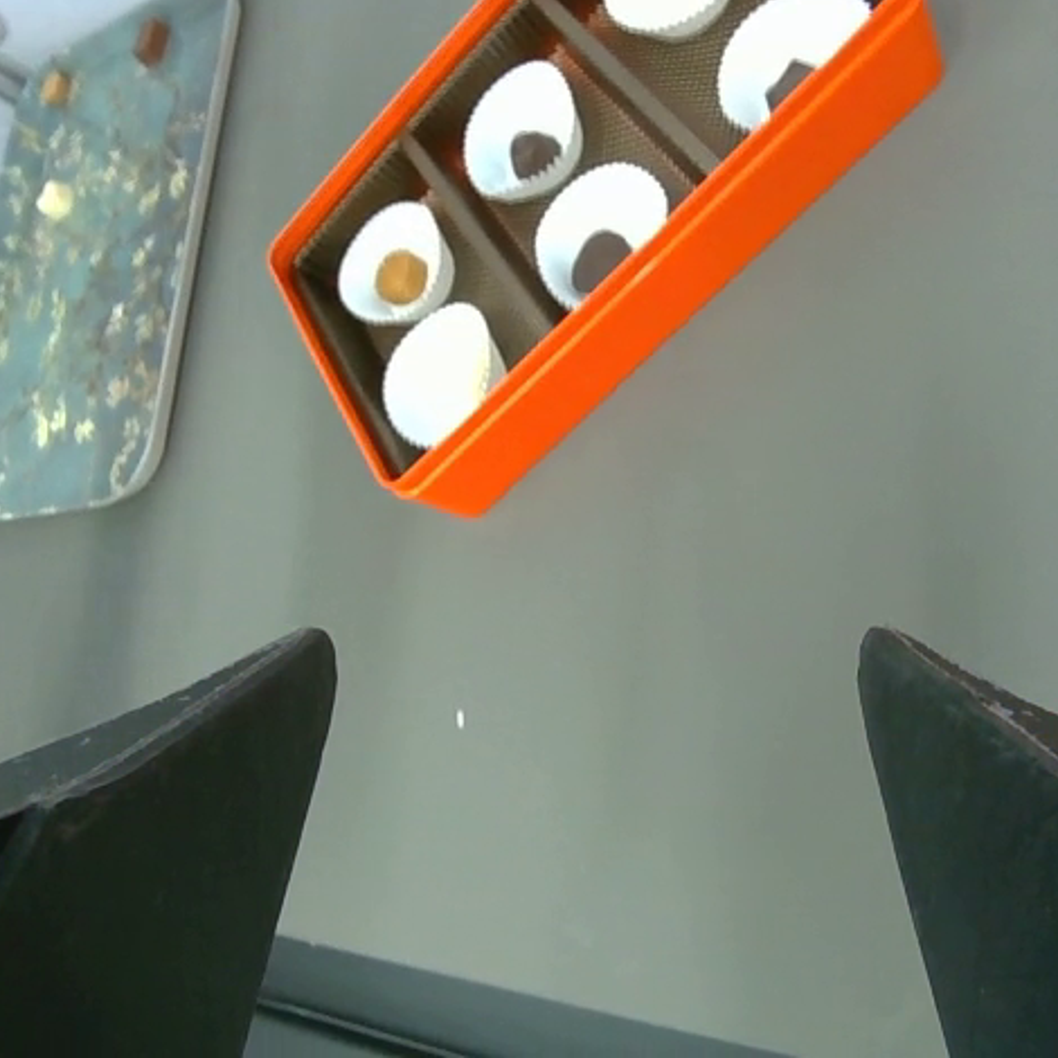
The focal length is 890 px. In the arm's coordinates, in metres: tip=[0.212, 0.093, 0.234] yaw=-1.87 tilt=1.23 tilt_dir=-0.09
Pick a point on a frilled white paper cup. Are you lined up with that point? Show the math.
Frilled white paper cup: pixel (530, 100)
Spot straight below the gripper: (894, 730)
Gap right in the image ≈ -0.152 m
Gap up in the image ≈ 0.335 m
Image right, in the arm's axes = (cos(yaw), sin(yaw)) = (cos(-1.87), sin(-1.87)) = (-0.295, -0.956)
Image up, in the arm's axes = (-sin(yaw), cos(yaw)) = (0.956, -0.295)
Move = gap right * image right + gap up * image up = -0.152 * (-0.295, -0.956) + 0.335 * (0.956, -0.295) = (0.365, 0.046) m
Target = tip + move = (0.212, 0.093) + (0.365, 0.046) = (0.577, 0.139) m
Length of the move = sqrt(0.365^2 + 0.046^2) = 0.368 m
Lined up (within 0.02 m)? 0.368 >= 0.02, so no
